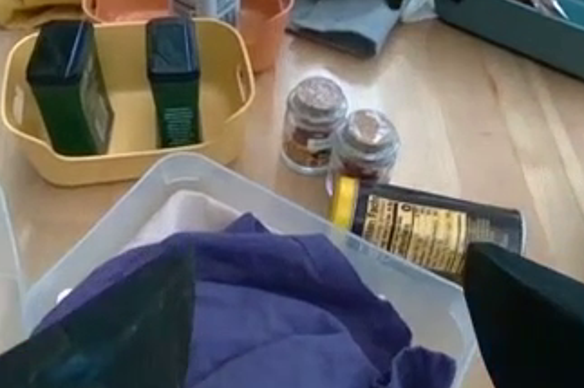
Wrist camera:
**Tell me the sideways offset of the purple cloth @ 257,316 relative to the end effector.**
16 millimetres to the left

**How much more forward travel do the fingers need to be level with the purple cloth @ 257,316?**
127 millimetres

